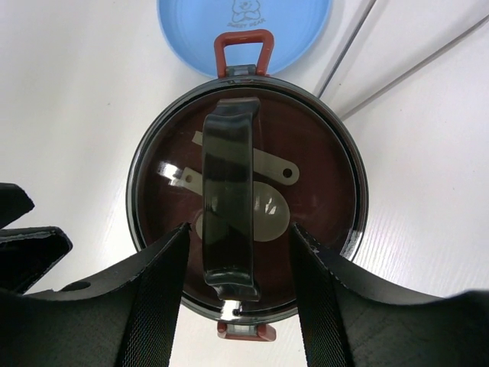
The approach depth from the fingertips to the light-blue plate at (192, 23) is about 30.4 centimeters.
